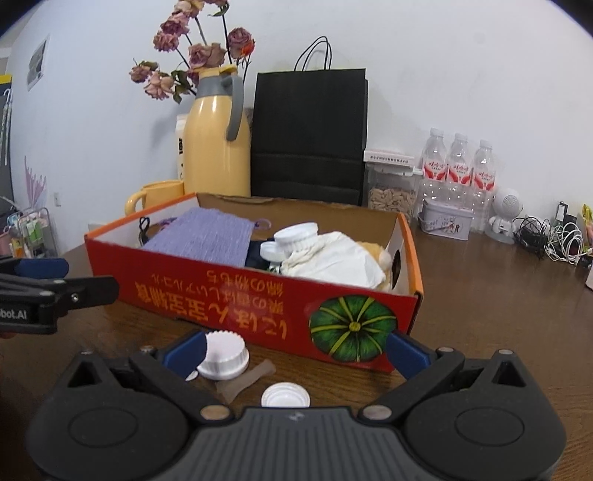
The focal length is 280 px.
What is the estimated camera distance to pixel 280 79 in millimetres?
512

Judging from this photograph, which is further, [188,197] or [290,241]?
[188,197]

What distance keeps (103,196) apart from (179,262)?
1.11 metres

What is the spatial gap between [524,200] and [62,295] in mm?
850

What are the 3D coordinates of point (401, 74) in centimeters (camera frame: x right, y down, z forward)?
(24.8, -46.0, 50.4)

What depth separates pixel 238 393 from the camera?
0.17m

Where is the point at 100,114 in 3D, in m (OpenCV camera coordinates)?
(-0.821, -0.638, 0.795)

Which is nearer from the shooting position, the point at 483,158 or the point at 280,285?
the point at 280,285

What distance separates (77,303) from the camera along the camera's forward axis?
0.411ft

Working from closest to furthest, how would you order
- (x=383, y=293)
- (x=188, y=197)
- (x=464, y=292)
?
(x=383, y=293), (x=464, y=292), (x=188, y=197)

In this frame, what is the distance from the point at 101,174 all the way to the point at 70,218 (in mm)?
468

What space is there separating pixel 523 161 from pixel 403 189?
37.7 cm

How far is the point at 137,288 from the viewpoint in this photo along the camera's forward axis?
9.11 inches

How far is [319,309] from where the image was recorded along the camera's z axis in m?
0.18

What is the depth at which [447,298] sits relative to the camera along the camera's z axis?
0.29 meters

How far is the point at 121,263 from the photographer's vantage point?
22.3cm

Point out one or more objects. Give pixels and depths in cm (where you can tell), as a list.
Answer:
- white bag (333, 259): 22.4 cm
- large white cap (224, 355): 18.0 cm
- smaller white cap (285, 397)
- translucent strip (247, 379): 17.6 cm

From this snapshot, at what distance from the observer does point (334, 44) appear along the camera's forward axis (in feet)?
1.69
